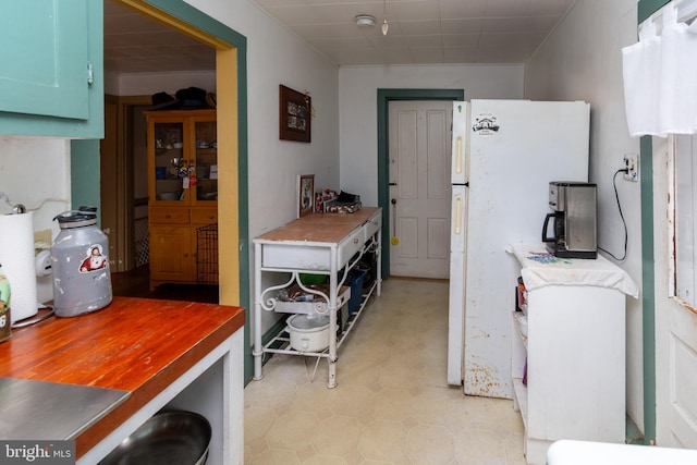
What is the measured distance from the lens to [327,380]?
8.71ft

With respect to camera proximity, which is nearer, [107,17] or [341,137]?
[107,17]

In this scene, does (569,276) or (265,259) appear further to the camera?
(265,259)

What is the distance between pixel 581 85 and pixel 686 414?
1.89 m

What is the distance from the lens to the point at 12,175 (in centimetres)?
128

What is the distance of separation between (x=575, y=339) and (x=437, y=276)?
311 cm

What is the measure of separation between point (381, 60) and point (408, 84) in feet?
1.38

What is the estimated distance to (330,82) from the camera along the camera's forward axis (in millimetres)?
4461

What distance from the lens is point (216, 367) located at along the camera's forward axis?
4.33 ft

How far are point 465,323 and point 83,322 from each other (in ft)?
6.27

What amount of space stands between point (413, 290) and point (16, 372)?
3.94 m

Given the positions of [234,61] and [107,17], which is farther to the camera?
[107,17]

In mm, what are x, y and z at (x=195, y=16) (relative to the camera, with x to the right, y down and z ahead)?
(-740, -1043, 2113)

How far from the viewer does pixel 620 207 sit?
2.09 m

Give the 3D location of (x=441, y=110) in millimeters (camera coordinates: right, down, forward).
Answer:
(1018, -1334, 4777)

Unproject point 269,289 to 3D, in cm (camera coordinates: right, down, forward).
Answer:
(-48, 34, 263)

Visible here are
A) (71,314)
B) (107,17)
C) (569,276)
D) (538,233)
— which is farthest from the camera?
(107,17)

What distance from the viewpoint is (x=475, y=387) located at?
246cm

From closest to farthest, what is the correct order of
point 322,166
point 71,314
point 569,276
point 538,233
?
1. point 71,314
2. point 569,276
3. point 538,233
4. point 322,166

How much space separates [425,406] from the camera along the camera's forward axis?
2.37 m

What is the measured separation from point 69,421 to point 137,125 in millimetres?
5043

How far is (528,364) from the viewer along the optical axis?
1927mm

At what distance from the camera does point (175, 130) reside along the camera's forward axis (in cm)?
445
